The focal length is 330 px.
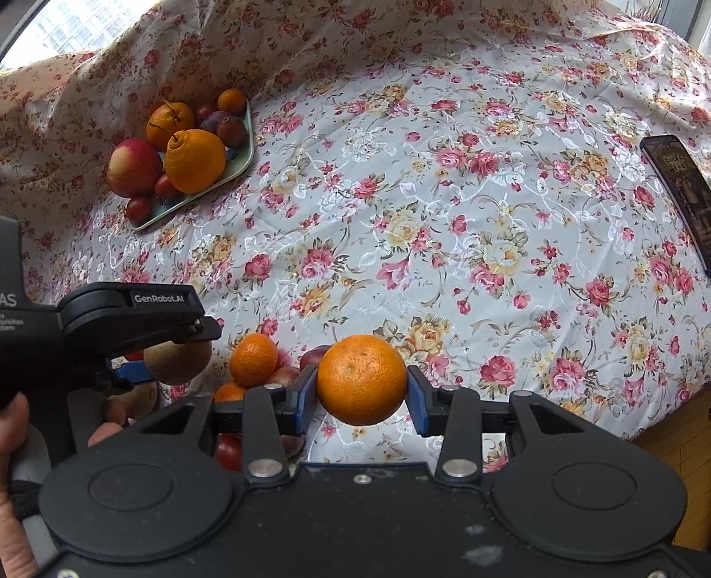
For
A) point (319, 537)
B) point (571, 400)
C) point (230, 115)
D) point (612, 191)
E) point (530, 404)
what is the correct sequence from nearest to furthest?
point (319, 537), point (530, 404), point (571, 400), point (612, 191), point (230, 115)

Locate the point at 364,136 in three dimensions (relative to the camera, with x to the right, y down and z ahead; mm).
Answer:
(-1, -151, 298)

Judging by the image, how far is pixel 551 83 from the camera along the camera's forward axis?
0.913ft

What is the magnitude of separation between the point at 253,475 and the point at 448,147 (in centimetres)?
29.4

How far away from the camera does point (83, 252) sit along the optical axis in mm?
353

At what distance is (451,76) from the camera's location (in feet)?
1.01

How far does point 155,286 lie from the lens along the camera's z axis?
0.14 metres

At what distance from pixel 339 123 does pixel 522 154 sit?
0.18 meters

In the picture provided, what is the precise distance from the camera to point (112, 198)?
368mm

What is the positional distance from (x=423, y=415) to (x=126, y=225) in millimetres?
427

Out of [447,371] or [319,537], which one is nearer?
[319,537]

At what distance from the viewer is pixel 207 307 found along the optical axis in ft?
0.90

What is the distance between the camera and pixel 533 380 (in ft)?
0.68

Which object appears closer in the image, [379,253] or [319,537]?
[319,537]

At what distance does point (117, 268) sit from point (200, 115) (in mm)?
211

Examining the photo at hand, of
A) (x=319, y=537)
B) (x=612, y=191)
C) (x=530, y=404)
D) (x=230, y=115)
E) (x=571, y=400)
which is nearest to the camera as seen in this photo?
(x=319, y=537)

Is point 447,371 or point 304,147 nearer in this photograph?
point 447,371

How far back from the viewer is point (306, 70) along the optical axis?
1.084 feet

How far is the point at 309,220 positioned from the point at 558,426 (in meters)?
0.25

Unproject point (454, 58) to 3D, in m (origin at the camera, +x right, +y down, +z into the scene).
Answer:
(0.109, -0.284, 0.320)

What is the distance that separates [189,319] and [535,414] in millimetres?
167

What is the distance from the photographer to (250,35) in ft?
0.92

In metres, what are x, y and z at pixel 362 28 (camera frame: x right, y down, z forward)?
(-0.003, -0.308, 0.297)
